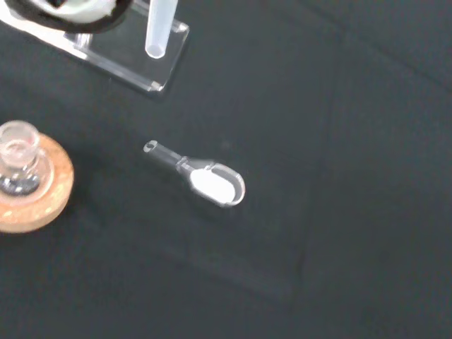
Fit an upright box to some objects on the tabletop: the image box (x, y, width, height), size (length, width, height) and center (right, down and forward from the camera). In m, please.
clear glass weighing funnel: [143, 141, 103, 67], [0.106, 0.032, 0.022], [-0.031, 0.006, 0.420] m

